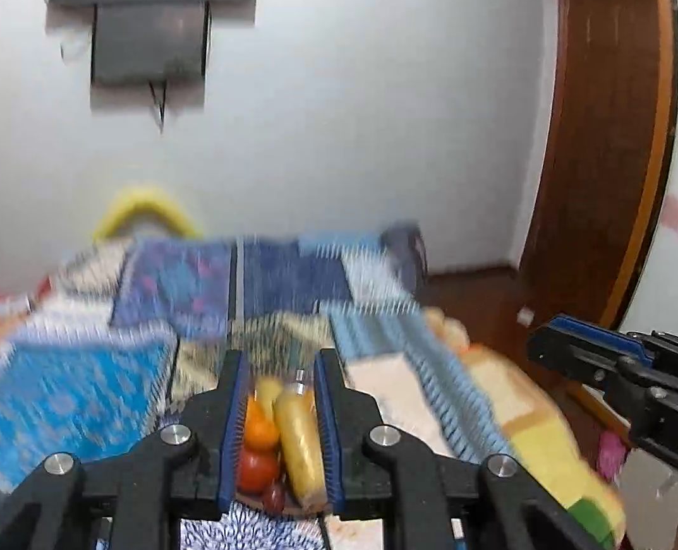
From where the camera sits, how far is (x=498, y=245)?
2.26 meters

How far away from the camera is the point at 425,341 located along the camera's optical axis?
2.048 feet

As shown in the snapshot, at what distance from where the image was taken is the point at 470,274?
2244mm

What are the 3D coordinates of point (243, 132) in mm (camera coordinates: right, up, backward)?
(-343, 529, -1336)

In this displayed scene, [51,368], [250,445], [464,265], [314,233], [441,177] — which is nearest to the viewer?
[250,445]

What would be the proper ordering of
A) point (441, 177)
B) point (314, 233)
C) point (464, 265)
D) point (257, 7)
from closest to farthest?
point (257, 7), point (314, 233), point (441, 177), point (464, 265)

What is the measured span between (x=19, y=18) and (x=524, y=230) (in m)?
2.73

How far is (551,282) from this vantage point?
6.732 feet

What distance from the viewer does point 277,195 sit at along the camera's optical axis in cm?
150.8

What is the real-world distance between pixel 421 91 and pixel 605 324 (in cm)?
122.6

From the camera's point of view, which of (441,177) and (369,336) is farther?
(441,177)

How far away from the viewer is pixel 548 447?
430 millimetres

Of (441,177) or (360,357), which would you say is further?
(441,177)

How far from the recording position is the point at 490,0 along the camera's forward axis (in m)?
1.50

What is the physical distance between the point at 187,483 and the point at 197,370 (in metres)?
0.45

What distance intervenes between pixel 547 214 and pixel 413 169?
948 mm

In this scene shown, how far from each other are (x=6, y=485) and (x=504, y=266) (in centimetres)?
257.1

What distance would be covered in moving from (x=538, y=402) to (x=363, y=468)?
0.57 meters

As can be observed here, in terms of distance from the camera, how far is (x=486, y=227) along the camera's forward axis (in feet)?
7.00

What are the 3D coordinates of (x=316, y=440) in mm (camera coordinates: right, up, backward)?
(-17, -150, -331)

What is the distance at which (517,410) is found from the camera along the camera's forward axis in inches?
19.19

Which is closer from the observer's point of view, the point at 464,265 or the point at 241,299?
the point at 241,299

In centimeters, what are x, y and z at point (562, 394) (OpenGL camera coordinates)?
(90.5, -47.5, -131.4)
